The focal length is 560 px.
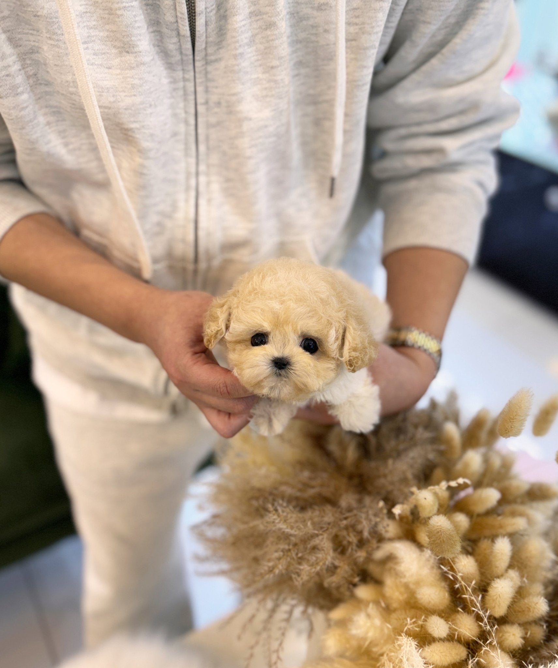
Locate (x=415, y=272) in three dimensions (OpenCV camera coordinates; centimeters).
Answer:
(18, -8, 72)

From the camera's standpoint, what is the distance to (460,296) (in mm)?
2344

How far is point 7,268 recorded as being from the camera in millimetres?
671

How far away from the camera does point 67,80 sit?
0.57 m

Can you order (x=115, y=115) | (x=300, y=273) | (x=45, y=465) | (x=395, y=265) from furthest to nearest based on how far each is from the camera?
(x=45, y=465), (x=395, y=265), (x=115, y=115), (x=300, y=273)

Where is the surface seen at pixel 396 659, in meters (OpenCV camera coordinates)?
(0.10, 0.28, 0.49)

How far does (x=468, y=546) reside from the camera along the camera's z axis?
1.83 ft

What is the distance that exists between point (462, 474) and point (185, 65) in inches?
20.8

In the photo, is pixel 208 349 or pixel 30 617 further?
pixel 30 617

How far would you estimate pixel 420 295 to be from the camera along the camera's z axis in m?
0.71

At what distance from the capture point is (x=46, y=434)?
4.03 feet

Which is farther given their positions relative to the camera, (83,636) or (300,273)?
(83,636)

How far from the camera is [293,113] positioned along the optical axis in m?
0.66

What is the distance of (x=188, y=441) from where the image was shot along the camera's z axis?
895 millimetres

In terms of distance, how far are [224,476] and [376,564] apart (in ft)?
0.69

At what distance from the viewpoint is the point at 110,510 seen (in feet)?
3.10

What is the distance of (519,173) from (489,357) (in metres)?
0.77

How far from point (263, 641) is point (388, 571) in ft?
0.72

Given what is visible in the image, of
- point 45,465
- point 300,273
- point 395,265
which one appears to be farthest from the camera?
point 45,465

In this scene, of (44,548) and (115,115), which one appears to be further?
(44,548)

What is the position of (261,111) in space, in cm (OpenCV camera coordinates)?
(-2, -25, 62)

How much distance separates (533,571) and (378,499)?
16 centimetres

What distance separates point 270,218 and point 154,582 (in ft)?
2.50
